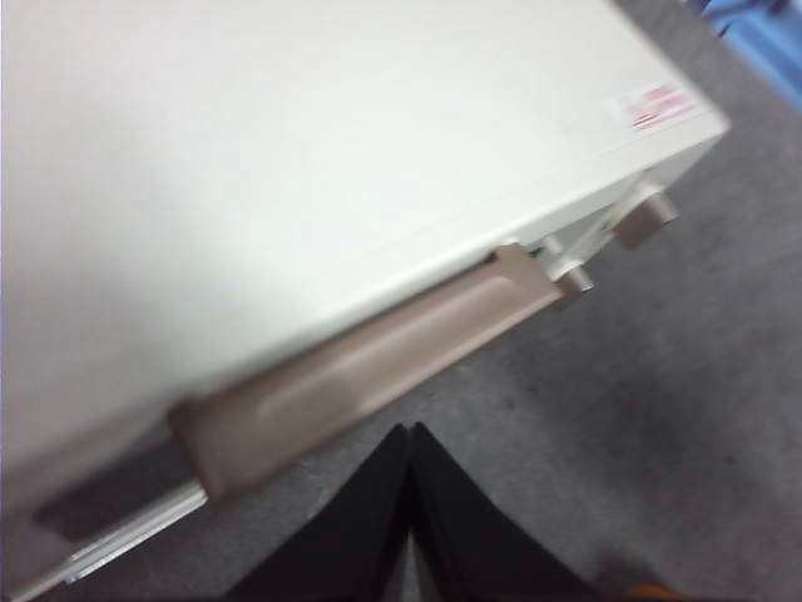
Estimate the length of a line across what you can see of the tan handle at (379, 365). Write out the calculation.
Physical size: about 13.3 cm
Opposite edges: (190, 459), (552, 281)
Size in pixels = sqrt((552 - 190)^2 + (459 - 281)^2) = 403 px
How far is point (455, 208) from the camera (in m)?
0.19
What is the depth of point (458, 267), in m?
0.20
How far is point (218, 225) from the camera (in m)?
0.16
